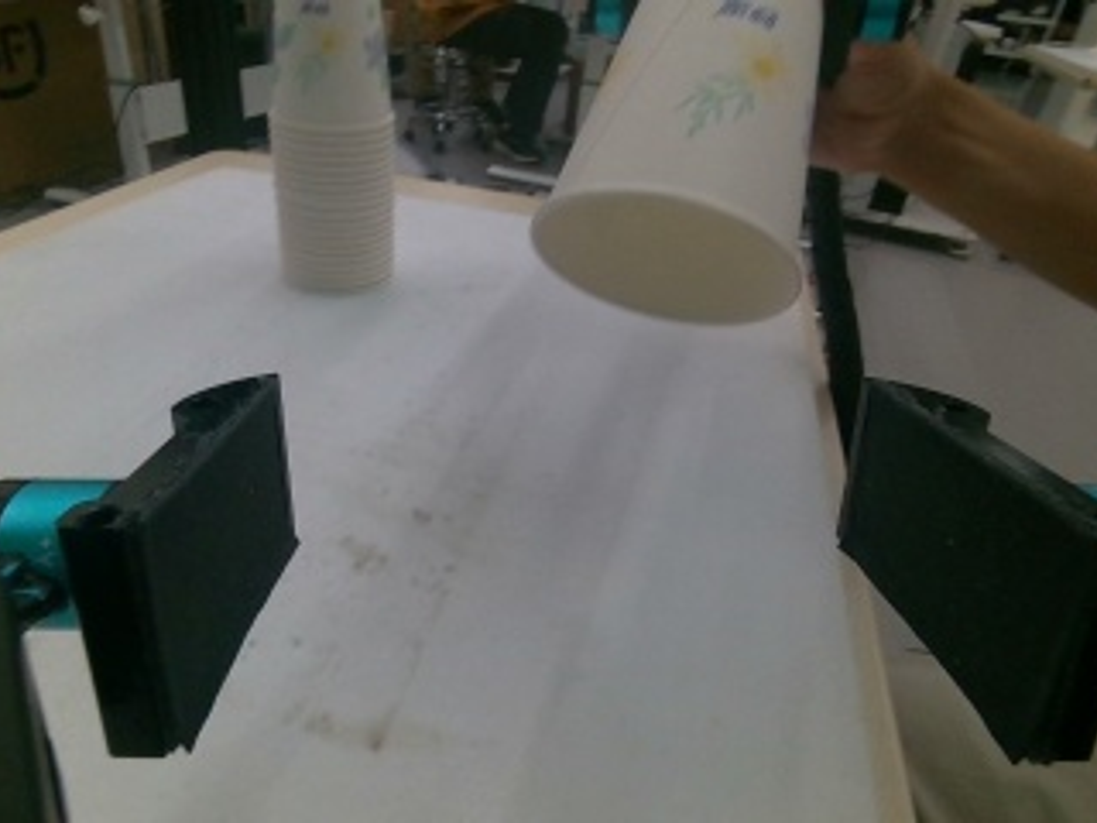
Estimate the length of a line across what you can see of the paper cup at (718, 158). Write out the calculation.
Physical span ≈ 5.7 cm
Opposite edges: (577, 147), (802, 165)
Apparent span = √((802 - 577)² + (165 - 147)²) = 226 px
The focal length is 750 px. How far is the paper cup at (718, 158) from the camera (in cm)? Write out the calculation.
Depth = focal length · physical span / apparent span = 750 · 5.7 / 226 = 18.9 cm
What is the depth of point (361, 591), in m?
0.26
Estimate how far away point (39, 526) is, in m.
0.08
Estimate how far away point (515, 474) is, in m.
0.33
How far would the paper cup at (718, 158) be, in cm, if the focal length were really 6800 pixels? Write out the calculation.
Depth = focal length · physical span / apparent span = 6800 · 5.7 / 226 = 171.5 cm
